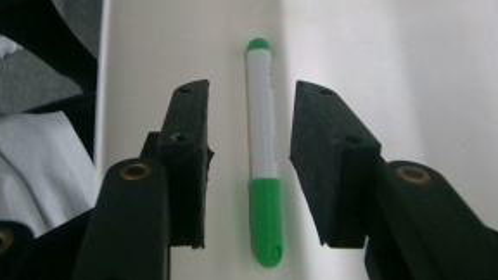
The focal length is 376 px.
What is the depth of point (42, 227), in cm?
32.7
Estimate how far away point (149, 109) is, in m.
0.128
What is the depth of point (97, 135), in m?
0.105
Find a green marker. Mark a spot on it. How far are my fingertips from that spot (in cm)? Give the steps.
Where the fingertips would meet: at (244, 112), depth ≈ 11.2 cm
Green marker: at (261, 142), depth ≈ 21.9 cm
Forward = object depth - fingertip depth = 21.9 - 11.2 = 10.7 cm
Right of the fingertips ≈ 1.9 cm
Down from the fingertips ≈ 2.6 cm
Distance = √(forward² + right² + down²) = √(10.7² + 1.9² + 2.6²) = 11.2 cm
